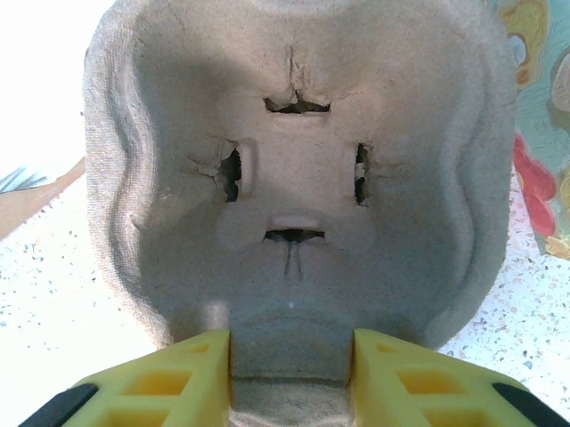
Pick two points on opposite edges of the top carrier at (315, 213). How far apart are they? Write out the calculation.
True span: about 10.0 cm
Edges: (89, 213), (508, 213)
Span in the image = 508 - 89 = 419 px
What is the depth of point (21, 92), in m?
0.137
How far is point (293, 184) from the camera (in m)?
0.125
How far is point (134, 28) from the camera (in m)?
0.083
